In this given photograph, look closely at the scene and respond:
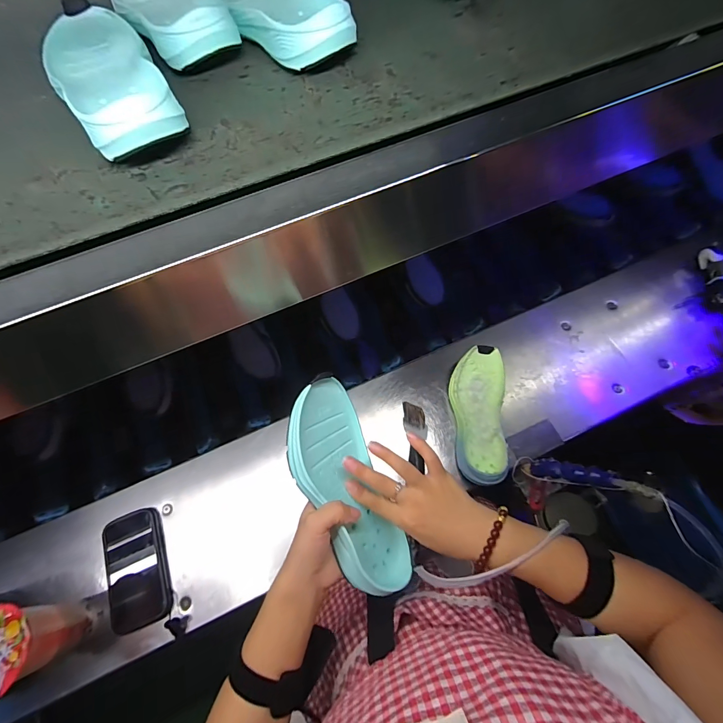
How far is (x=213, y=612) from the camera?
530 millimetres

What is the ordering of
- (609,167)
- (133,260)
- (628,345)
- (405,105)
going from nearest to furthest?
(133,260) < (405,105) < (628,345) < (609,167)

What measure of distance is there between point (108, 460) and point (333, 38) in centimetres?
71.6

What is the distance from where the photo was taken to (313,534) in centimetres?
33.6

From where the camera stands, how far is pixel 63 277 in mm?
250

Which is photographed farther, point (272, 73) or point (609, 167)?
point (609, 167)

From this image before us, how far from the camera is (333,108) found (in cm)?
32.0

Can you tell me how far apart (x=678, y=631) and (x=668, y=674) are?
31 mm

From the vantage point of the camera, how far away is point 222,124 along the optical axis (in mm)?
317

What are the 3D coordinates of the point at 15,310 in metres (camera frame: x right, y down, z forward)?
(-0.229, -0.034, 0.237)

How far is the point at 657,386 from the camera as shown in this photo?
645mm

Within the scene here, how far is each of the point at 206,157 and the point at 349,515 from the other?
1.124 ft

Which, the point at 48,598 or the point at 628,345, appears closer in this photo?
the point at 48,598

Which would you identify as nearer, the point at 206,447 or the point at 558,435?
the point at 558,435

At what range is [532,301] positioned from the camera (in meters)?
0.78

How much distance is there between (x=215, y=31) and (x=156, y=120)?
0.441ft

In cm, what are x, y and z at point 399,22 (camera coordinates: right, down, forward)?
(3.9, -35.6, 37.7)

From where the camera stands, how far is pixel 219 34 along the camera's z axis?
12.86 inches

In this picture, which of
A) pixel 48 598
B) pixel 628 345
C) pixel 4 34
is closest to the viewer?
pixel 4 34

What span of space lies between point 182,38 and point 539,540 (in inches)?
22.06

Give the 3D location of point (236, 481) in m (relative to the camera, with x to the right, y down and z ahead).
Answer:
(-0.220, 0.211, 0.631)

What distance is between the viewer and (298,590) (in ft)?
1.10

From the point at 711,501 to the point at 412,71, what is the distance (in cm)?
94.9
